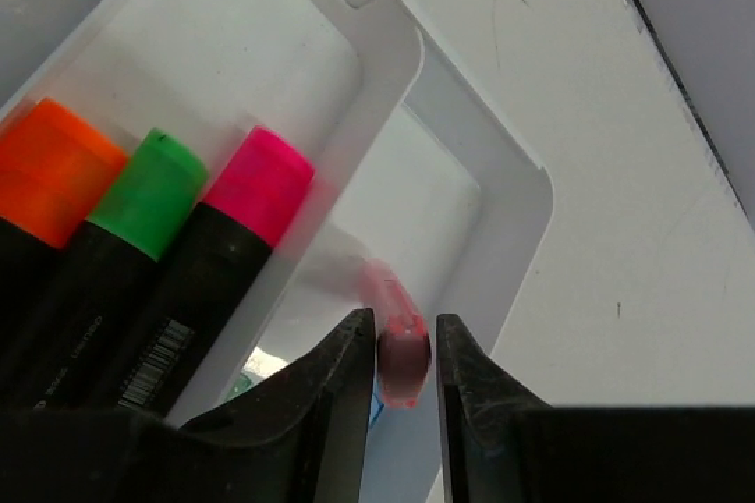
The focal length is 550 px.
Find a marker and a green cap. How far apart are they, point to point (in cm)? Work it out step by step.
Marker: pixel (231, 233), depth ≈ 17.0 cm
Green cap: pixel (145, 208), depth ≈ 15.1 cm
Difference across the image ≈ 1.8 cm
Depth difference = 17.0 − 15.1 = 1.9 cm
Straight-line distance = √(difference across the image² + depth difference²) = √(1.8² + 1.9²) = 2.6 cm
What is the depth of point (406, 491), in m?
0.203
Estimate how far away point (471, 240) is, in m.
0.262
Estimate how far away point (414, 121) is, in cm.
24.1
